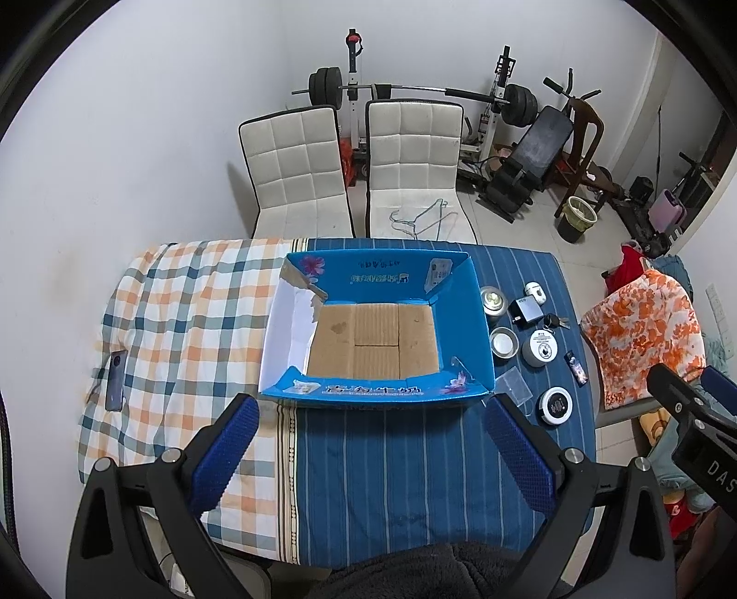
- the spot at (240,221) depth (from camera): 1265 mm
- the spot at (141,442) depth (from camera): 416 mm
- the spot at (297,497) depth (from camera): 392 mm
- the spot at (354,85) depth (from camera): 1414 mm
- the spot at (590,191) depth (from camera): 1933 mm
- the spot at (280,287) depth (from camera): 466 mm
